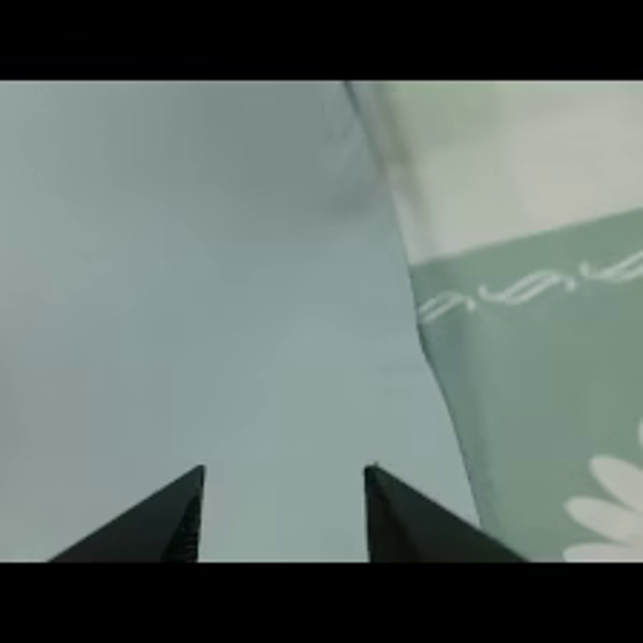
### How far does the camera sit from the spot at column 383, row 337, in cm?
29.5

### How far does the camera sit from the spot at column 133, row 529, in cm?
14.5

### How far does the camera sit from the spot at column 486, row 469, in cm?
29.3

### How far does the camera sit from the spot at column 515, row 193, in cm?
25.6

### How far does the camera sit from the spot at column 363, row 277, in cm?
29.1

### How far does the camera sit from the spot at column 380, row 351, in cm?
29.7

